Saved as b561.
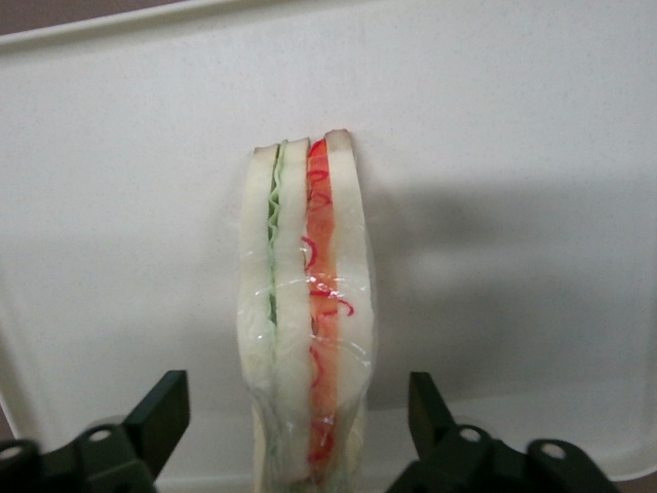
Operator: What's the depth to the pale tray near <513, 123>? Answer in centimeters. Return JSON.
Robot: {"result_cm": 18.0}
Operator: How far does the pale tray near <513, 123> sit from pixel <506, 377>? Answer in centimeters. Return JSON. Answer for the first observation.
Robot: {"result_cm": 13.3}
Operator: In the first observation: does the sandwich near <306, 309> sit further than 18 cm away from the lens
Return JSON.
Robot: {"result": false}
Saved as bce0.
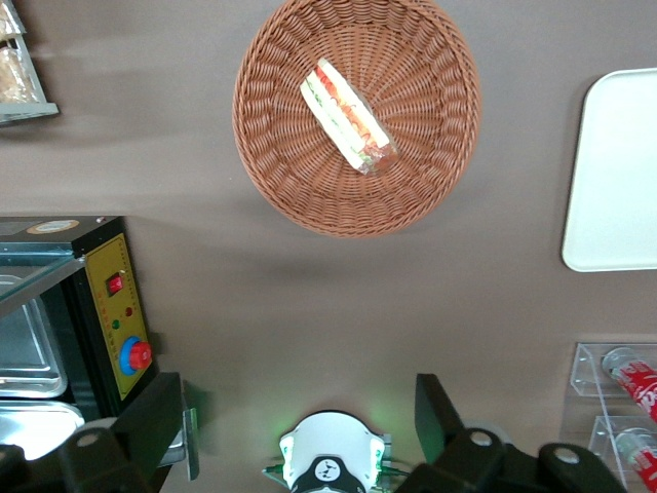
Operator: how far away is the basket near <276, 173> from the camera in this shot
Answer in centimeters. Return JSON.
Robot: {"result_cm": 52.6}
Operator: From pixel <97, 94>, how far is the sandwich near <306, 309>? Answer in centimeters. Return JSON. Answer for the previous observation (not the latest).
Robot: {"result_cm": 15.1}
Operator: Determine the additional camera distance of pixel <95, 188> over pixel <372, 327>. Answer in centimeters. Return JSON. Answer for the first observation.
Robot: {"result_cm": 6.8}
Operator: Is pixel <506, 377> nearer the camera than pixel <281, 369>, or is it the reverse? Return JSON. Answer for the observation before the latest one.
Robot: {"result": "pixel <281, 369>"}
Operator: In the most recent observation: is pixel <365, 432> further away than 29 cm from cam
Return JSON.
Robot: {"result": true}
